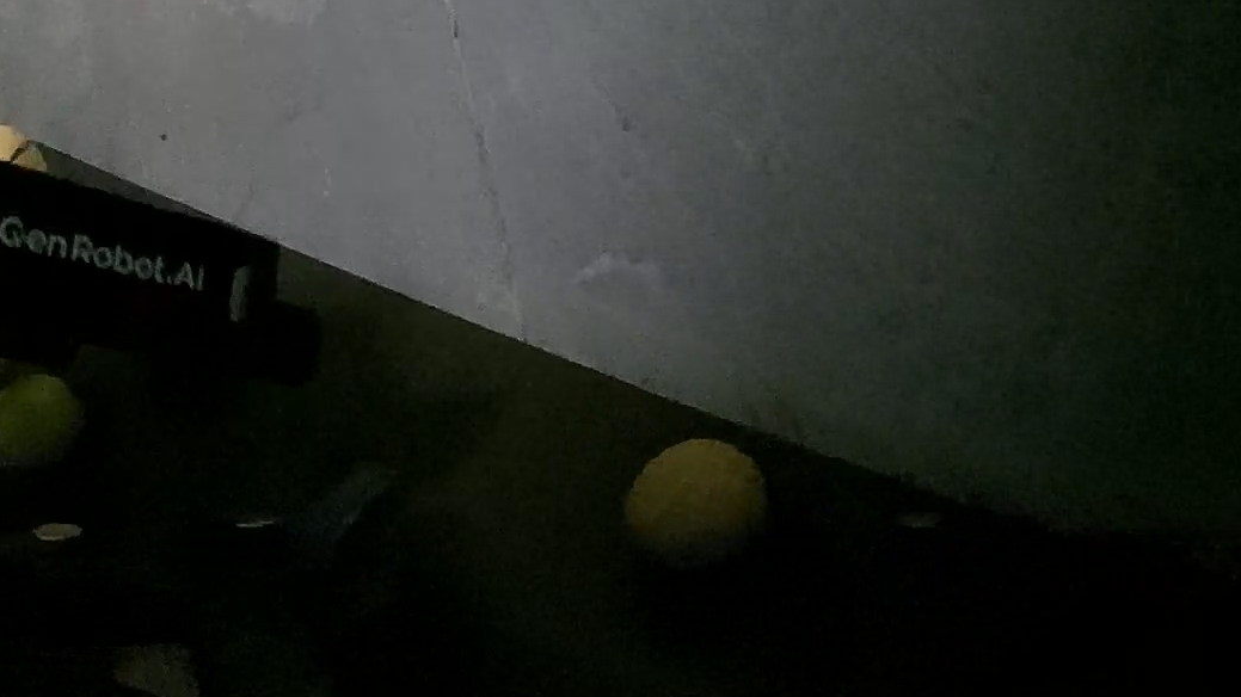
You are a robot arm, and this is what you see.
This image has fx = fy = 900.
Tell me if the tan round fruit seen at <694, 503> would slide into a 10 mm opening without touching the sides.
no
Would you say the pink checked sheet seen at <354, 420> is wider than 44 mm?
not in the image
